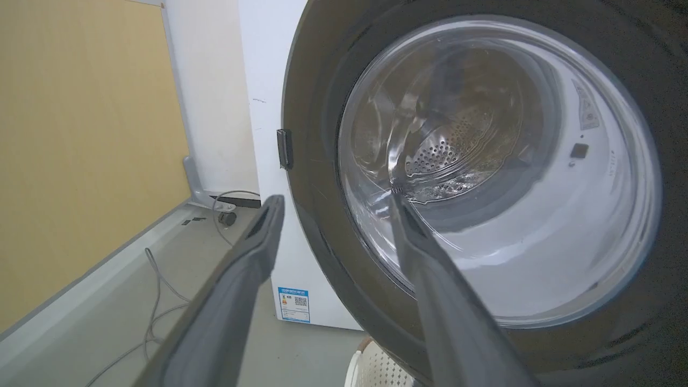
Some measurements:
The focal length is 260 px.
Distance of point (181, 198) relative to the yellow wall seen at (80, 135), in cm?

It's about 41.9 cm.

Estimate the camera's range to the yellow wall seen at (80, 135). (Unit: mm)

About 653 mm from the camera.

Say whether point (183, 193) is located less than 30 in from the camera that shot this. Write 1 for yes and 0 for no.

0

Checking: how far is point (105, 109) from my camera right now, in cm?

Approximately 70.7 cm.

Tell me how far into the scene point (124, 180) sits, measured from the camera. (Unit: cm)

Roughly 78.8 cm from the viewpoint.

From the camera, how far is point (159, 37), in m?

That's 0.839 m.

